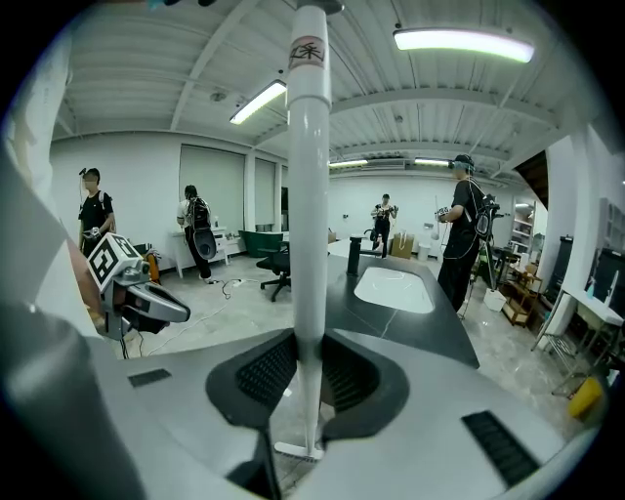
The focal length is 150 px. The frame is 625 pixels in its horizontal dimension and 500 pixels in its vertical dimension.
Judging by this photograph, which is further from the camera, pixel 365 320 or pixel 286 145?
pixel 286 145

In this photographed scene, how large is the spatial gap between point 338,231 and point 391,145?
10.597 ft

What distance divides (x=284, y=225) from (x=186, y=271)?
294.5 centimetres

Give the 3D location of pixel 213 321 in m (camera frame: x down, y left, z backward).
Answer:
(0.670, 1.010, -1.267)

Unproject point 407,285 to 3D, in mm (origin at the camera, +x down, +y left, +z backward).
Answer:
(142, -454, -627)

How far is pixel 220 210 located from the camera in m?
2.930

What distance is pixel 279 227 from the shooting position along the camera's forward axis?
4175 millimetres

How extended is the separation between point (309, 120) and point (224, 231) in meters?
3.082

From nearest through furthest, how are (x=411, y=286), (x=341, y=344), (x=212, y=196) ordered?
(x=341, y=344), (x=411, y=286), (x=212, y=196)

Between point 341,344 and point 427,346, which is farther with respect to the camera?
point 427,346

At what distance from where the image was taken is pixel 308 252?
71 millimetres

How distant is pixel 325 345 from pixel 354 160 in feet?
14.202

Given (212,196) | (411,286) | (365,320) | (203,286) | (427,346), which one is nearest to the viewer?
(427,346)

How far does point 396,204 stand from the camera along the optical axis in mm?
3989

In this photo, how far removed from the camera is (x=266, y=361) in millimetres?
69

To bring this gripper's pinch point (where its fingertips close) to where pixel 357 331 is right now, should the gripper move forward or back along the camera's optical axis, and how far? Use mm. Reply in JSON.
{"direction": "forward", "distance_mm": 229}

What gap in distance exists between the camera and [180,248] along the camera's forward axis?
2037 millimetres

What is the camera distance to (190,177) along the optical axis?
2281mm

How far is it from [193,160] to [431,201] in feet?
19.458

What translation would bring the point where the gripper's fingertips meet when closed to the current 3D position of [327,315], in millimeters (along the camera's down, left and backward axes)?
(115, -49, -290)

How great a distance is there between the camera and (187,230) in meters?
1.797

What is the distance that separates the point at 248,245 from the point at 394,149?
396.9cm

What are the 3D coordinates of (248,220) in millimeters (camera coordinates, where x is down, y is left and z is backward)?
(-879, 1571, -3403)

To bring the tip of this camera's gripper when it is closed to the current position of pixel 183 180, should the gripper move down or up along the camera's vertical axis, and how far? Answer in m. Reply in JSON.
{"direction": "up", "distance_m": 1.558}

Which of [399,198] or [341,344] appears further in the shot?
[399,198]

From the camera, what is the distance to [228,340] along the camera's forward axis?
108.5 centimetres

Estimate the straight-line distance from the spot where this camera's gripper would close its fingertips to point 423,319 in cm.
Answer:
44.0
